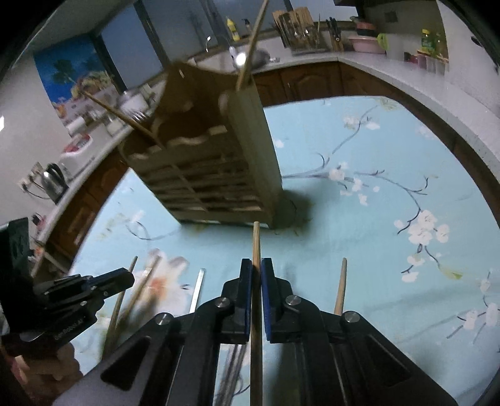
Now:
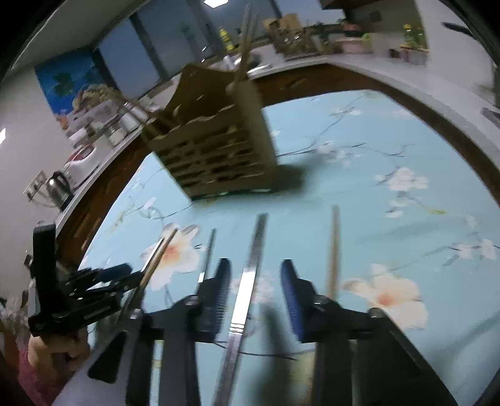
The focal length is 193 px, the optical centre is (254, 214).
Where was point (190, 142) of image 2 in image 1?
[173, 166]
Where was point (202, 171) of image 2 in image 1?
[190, 198]
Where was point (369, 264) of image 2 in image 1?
hidden
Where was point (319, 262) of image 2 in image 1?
hidden
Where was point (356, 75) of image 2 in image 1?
[368, 76]
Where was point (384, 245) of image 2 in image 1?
[392, 315]
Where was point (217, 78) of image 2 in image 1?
[212, 81]
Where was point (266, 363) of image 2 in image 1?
out of view
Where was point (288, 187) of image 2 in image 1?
[292, 225]
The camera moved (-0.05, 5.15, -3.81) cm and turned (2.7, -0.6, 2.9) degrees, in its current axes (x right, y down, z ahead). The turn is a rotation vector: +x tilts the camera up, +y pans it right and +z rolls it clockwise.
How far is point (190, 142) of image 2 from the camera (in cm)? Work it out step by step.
Match in image 1: (173, 166)
Lens distortion: too large to triangulate
Depth: about 20.6 cm
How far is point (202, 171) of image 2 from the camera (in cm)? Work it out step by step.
Match in image 1: (190, 198)
Lens distortion: small
Without the rotation = (190, 198) rotated by (-2.7, 0.6, -2.9) degrees = (192, 210)
Parallax in y = 210 - 171 = 39 px
Pixels from centre = 210 - 214 = -4 px
Depth = (focal length * move down - pixels from centre * move ahead) / parallax = (193 * 5.15 - (-4) * (-3.81)) / 39 = (993.95 - 15.24) / 39 = 978.71 / 39 = 25.1 cm
